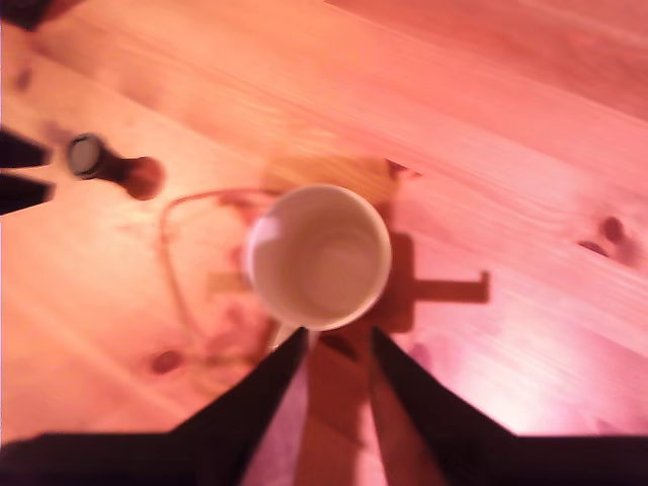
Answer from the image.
I need to know which is nearer the camera, point column 252, row 163 or point column 548, row 253.
=> point column 548, row 253
From the camera, how far is point column 480, row 184? Measure in inches. Digits only.
=> 12.7
For this image, determine the depth of the cup seen at column 319, row 256. Measure in inches. Digits only.
=> 13.4
Need depth of point column 255, row 287 from the camera. Measure in inches. Digits only.
=> 10.3
What's the distance between the cup seen at column 319, row 256 and the capsule seen at column 89, row 154? Measure in inches. Digits only.
=> 7.4
I need the depth offset of point column 102, row 32 relative to point column 483, row 428, please. Measure in inches. Digits only.
=> 13.2
Does the capsule seen at column 89, row 154 fall at a range of less than 20 inches from the camera? Return a boolean.
=> True
